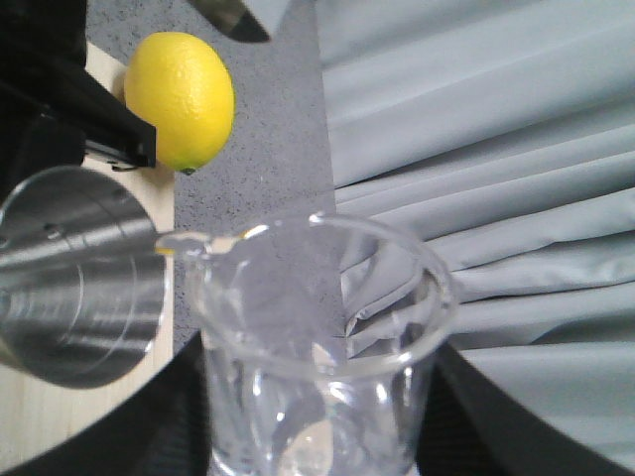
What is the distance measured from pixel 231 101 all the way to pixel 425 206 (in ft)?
1.155

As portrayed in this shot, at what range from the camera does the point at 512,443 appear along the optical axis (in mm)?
68

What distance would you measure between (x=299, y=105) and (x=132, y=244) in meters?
0.523

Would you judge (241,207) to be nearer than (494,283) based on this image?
Yes

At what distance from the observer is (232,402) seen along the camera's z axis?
3.27 inches

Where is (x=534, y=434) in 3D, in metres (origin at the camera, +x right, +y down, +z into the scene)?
(0.031, 0.030, 0.071)

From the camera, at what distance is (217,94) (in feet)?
0.965

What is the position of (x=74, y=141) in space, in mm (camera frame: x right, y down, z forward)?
(-74, -26, 147)

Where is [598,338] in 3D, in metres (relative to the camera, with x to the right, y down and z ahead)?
(0.293, 0.117, 0.518)

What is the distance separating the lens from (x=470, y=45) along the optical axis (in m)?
0.673

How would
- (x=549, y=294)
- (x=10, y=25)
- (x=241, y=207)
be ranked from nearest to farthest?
(x=10, y=25) → (x=241, y=207) → (x=549, y=294)

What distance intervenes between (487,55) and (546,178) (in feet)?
0.674

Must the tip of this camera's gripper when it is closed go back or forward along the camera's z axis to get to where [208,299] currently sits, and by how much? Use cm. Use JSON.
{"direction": "back", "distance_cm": 2.1}

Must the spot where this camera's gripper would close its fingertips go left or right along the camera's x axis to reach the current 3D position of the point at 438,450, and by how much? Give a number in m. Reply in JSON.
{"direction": "right", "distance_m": 0.021}

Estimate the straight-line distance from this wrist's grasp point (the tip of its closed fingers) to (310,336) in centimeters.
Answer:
1.1

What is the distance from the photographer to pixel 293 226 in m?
0.109

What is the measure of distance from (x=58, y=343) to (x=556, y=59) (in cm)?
62.1

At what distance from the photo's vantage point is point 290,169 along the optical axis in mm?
559

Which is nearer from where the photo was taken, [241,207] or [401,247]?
[401,247]

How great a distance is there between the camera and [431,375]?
9.4cm

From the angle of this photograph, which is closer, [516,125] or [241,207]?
[241,207]

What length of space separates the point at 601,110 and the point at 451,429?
0.616 m

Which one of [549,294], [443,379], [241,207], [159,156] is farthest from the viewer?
[549,294]

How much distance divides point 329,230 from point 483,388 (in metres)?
0.057

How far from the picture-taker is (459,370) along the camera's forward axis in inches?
3.56

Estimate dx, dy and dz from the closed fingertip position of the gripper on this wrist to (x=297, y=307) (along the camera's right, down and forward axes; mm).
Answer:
(-7, -11, 10)

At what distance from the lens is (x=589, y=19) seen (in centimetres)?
61.8
